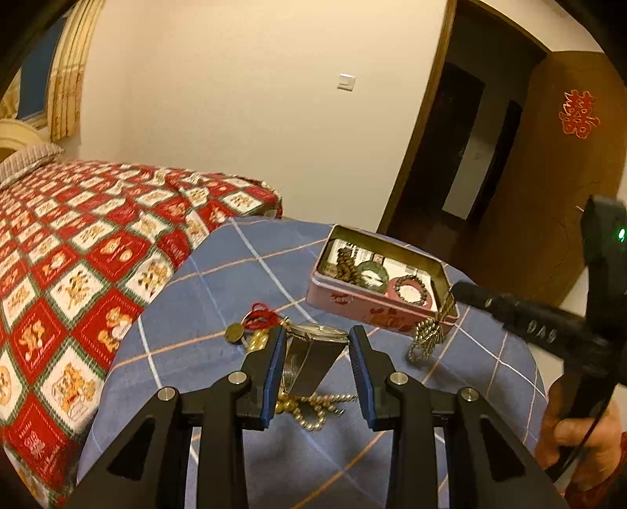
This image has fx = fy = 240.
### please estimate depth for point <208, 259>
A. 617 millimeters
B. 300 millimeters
B

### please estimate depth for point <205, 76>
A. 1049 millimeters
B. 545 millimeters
A

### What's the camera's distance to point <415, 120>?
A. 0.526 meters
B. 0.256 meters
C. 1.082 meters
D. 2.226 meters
C

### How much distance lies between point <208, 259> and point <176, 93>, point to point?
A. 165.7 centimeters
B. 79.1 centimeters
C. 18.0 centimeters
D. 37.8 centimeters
A

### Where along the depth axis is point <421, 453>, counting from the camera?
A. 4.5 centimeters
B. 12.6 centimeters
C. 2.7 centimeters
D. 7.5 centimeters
A

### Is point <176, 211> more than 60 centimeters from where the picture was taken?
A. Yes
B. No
B

